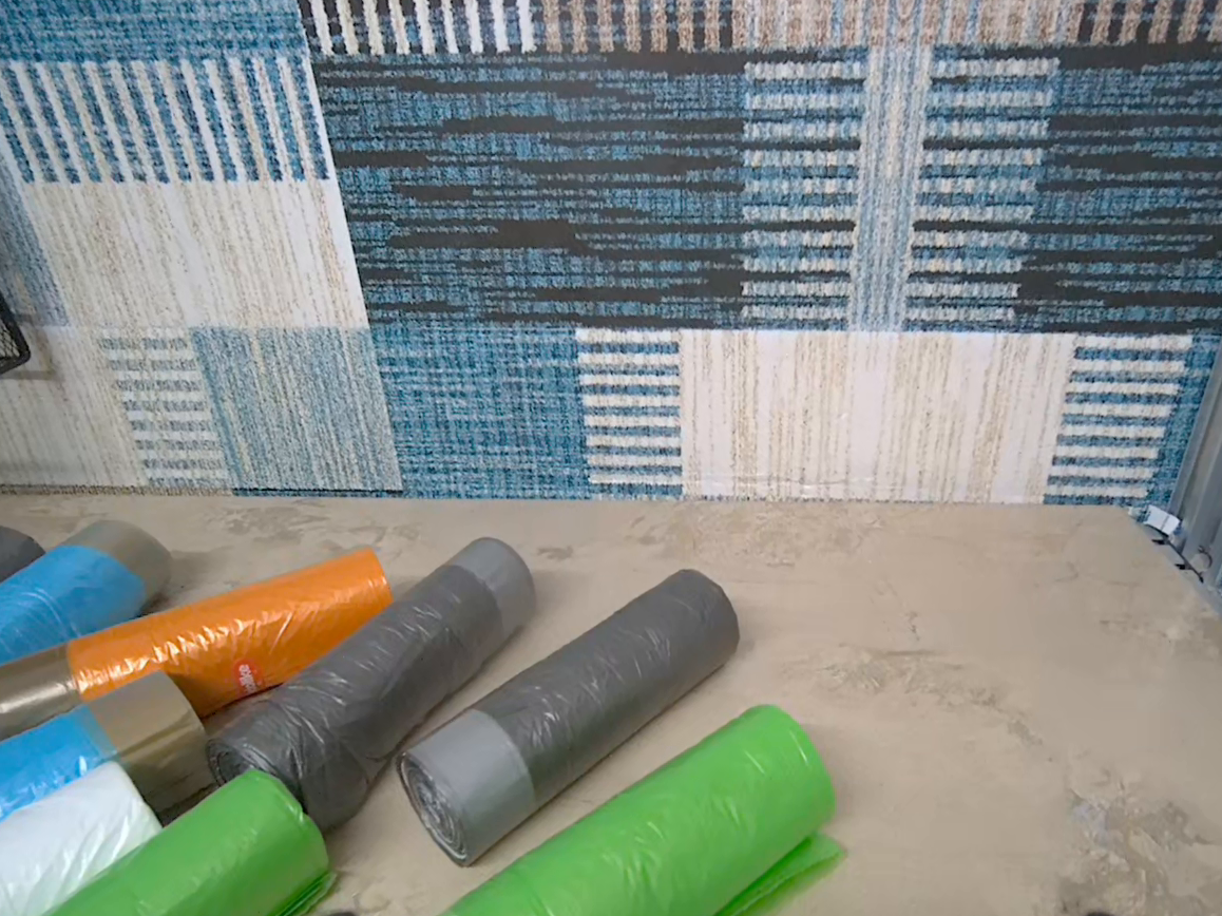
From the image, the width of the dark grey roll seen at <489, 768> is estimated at 1.7 inches.
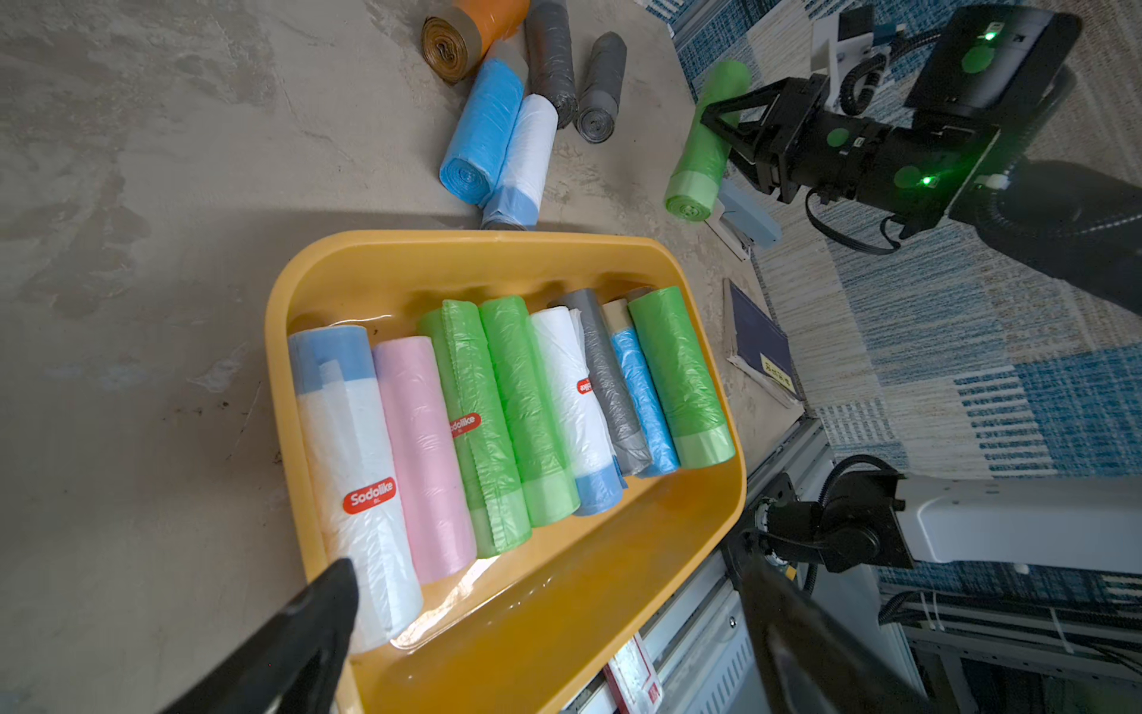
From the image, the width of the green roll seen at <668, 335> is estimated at 1.8 inches.
